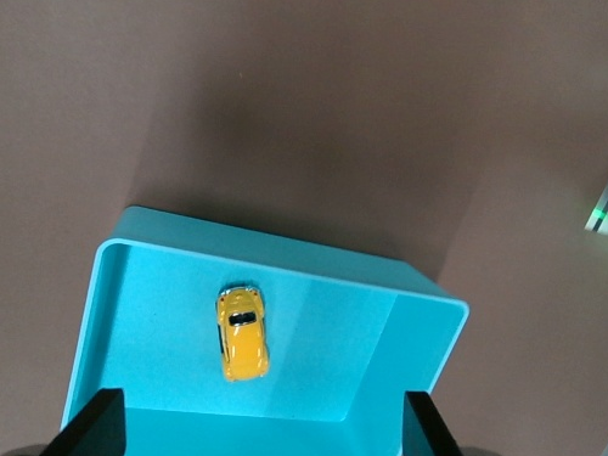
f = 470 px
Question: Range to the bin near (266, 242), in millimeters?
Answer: About 426 millimeters

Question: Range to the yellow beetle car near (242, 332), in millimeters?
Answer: About 460 millimeters

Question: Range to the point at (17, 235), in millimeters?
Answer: About 398 millimeters

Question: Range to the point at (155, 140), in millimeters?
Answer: About 401 millimeters

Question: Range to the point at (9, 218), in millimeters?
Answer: About 391 millimeters

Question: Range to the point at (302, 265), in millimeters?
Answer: About 389 millimeters

